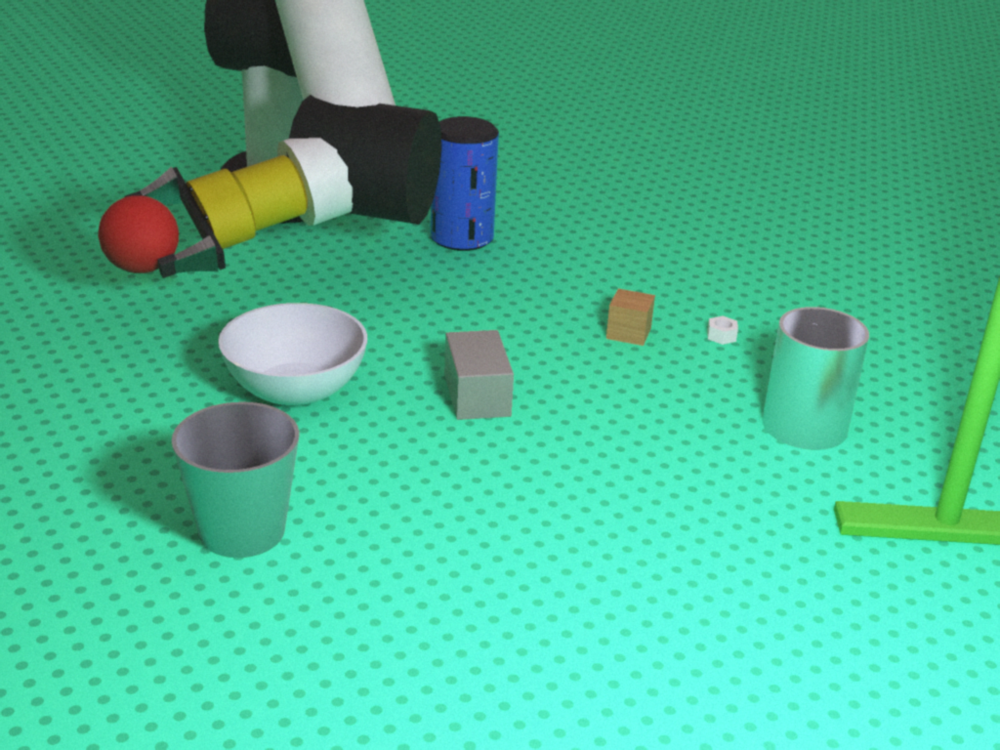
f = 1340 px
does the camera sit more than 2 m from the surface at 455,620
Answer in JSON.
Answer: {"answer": false}
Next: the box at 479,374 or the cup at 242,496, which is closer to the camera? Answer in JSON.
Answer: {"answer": "cup"}
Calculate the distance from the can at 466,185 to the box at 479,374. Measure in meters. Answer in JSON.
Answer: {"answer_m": 0.306}
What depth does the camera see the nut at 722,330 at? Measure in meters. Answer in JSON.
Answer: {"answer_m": 1.219}
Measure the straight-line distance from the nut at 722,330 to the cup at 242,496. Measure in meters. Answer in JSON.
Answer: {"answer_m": 0.507}
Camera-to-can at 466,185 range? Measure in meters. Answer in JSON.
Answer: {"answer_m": 1.322}
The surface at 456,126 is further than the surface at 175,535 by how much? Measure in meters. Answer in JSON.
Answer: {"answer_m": 0.370}
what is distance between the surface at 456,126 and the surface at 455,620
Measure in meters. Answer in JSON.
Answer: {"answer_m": 0.595}
